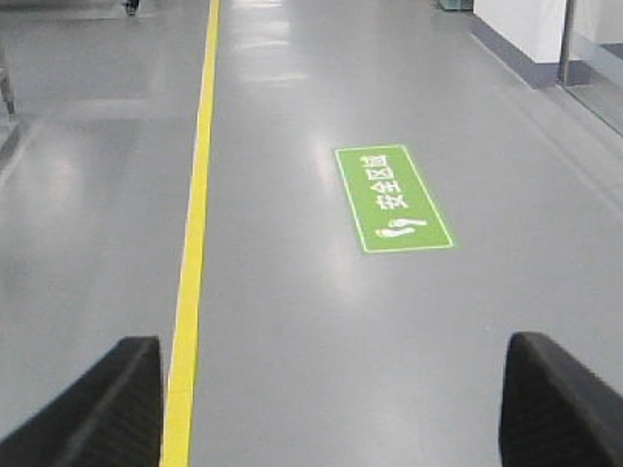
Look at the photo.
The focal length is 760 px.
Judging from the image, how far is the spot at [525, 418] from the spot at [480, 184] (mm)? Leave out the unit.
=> 2525
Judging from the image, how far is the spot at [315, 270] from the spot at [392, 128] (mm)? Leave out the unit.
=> 1101
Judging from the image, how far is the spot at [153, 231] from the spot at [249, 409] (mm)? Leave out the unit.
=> 860
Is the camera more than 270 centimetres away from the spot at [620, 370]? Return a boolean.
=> False
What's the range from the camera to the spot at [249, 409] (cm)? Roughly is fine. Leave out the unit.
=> 163
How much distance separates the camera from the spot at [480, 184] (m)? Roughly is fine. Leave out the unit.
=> 2.57
